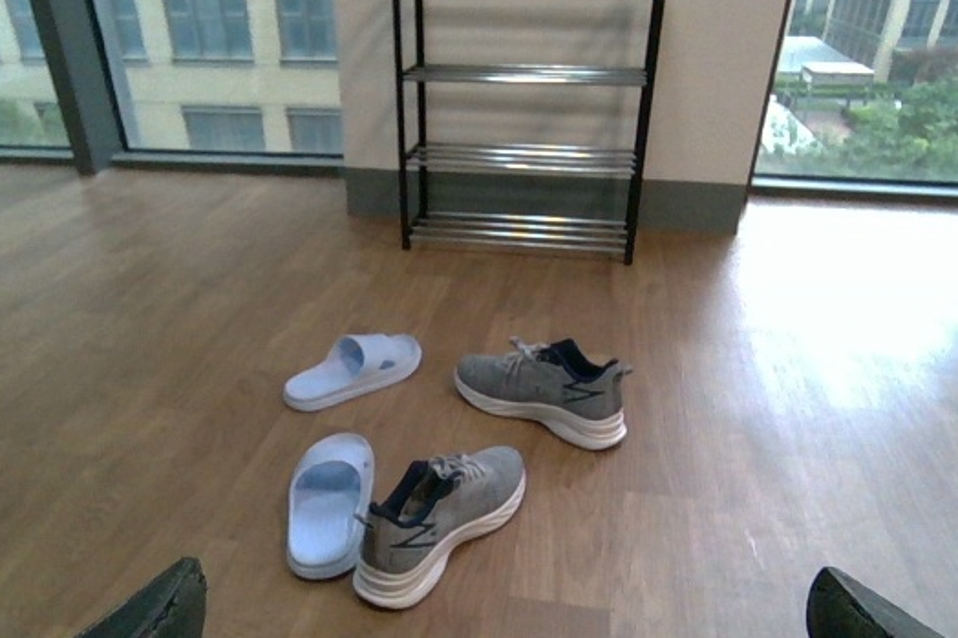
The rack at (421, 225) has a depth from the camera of 170.1 cm.
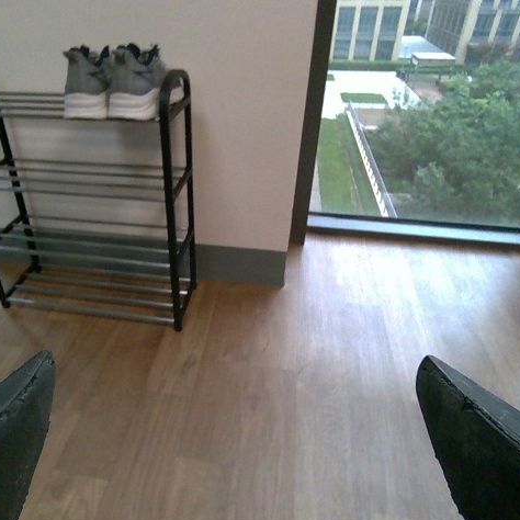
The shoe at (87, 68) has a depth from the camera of 80.4 cm.
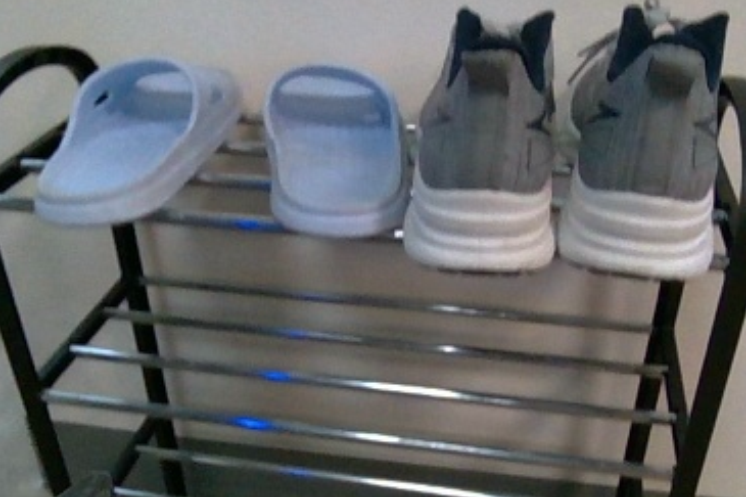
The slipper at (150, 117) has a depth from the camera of 55.3 cm.
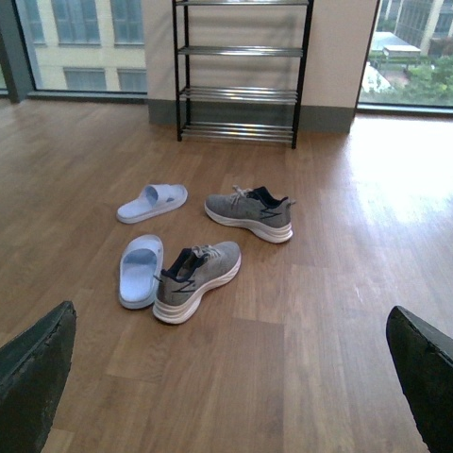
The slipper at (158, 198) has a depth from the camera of 108.1 cm.
